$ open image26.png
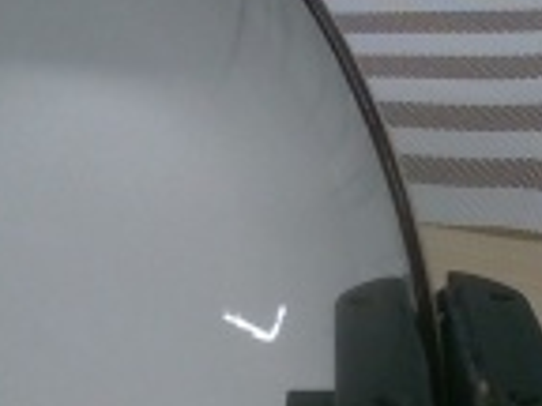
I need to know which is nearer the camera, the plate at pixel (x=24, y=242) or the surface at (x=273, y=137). It looks like the surface at (x=273, y=137) is nearer.
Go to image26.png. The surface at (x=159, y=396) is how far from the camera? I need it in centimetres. The depth is 16.5 cm.
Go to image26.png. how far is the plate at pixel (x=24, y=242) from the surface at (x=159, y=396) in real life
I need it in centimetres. Somewhere around 4.5 cm.
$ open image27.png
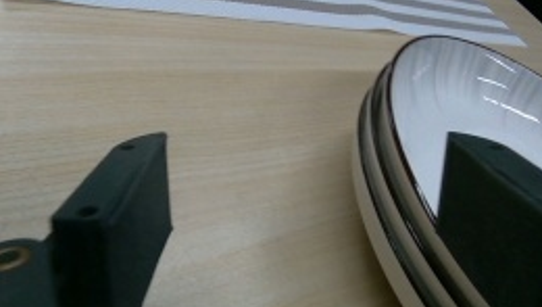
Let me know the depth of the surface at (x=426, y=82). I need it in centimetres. 20.3 cm from the camera.
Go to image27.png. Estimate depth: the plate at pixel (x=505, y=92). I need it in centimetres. About 22.6 cm.
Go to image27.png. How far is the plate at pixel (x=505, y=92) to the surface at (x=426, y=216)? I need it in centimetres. 13.2 cm
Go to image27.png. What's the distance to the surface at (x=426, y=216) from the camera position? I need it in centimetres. Depth: 12.7 cm.
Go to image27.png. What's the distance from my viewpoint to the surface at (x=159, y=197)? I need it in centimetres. That's 9.6 cm.
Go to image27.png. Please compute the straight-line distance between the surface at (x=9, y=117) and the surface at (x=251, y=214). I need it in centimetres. approx 8.4 cm
